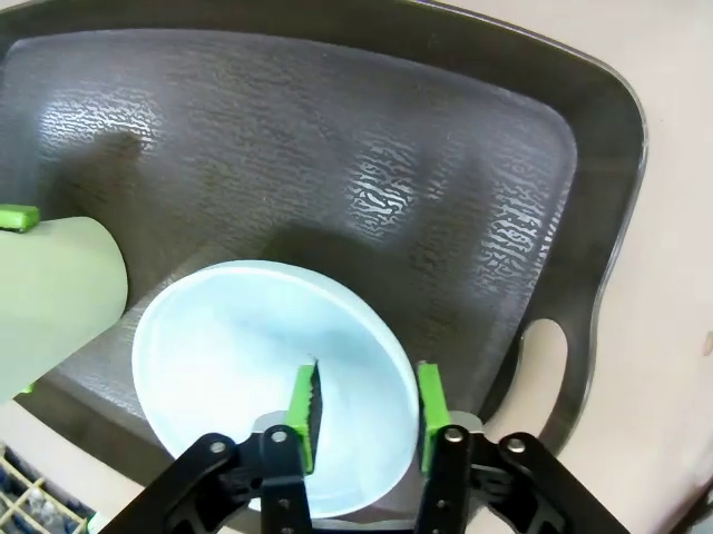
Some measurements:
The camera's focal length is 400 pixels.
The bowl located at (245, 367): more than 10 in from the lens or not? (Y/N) N
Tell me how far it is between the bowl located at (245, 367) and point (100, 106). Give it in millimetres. 153
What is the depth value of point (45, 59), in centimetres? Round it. 16
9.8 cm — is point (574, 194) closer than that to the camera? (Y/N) N
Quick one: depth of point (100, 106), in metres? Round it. 0.17
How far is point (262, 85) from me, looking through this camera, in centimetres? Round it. 15
